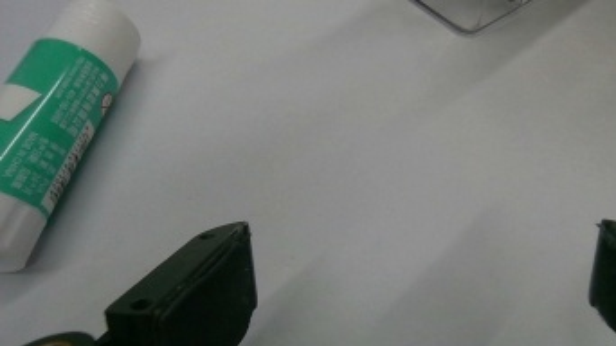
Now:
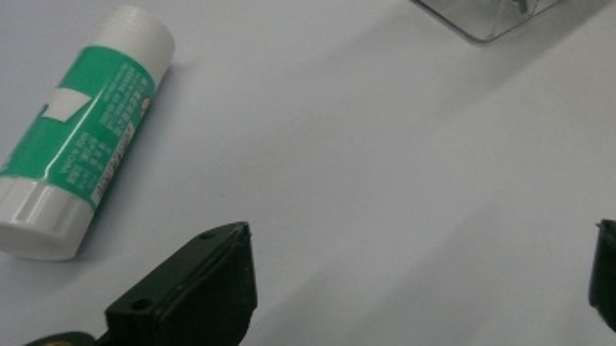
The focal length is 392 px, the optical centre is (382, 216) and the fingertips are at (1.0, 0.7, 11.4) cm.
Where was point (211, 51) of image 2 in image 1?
[181, 45]
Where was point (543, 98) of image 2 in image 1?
[533, 89]
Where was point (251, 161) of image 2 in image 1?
[222, 161]
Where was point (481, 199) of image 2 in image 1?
[471, 197]
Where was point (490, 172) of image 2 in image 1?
[480, 168]
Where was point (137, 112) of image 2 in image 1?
[97, 110]
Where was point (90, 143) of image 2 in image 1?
[40, 143]
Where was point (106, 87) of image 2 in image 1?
[59, 83]
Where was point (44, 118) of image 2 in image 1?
out of view
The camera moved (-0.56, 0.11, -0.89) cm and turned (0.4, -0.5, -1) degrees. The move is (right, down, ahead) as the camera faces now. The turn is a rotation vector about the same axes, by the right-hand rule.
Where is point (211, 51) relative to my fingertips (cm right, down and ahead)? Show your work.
In image 1: (181, 45)
Lens distortion: small
Corrected for the turn = (181, 45) rotated by (-0.4, 0.5, 1) degrees = (189, 46)
Shift in x = 189 - 211 = -22 px
Pixels from centre = 189 - 382 = -193 px
Depth = (focal length * move right - pixels from centre * move ahead) / shift = (392 * (-0.56) - (-193) * (-0.89)) / (-22) = (-219.52 - 171.77) / (-22) = -391.29 / (-22) = 17.8 cm
Right of the camera = (x - centre x) * depth / focal length = (211 - 382) * 17.8 / 392 = -7.8 cm
Down from the camera = (y - centre y) * depth / focal length = (51 - 216) * 17.8 / 392 = -7.5 cm
From the fingertips = (right, down, depth) - fingertips = (-7.8, -7.5, 17.8) - (1.0, 0.7, 11.4) = (-8.8, -8.2, 6.4) cm
Would the fingertips close on that exact spot? no
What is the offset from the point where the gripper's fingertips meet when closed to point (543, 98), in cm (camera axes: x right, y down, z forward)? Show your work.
In image 1: (533, 89)
Lens distortion: small
Corrected for the turn = (533, 89) rotated by (-0.4, 0.5, 1) degrees = (539, 94)
Shift in x = 539 - 543 = -4 px, too small to triangulate
Depth by eye ≈ 18.6 cm
Right of the camera = (x - centre x) * depth / focal length = (543 - 382) * 18.6 / 392 = 7.6 cm
Down from the camera = (y - centre y) * depth / focal length = (98 - 216) * 18.6 / 392 = -5.6 cm
From the fingertips = (right, down, depth) - fingertips = (7.6, -5.6, 18.6) - (1.0, 0.7, 11.4) = (6.6, -6.3, 7.2) cm
Would the fingertips close on that exact spot? no
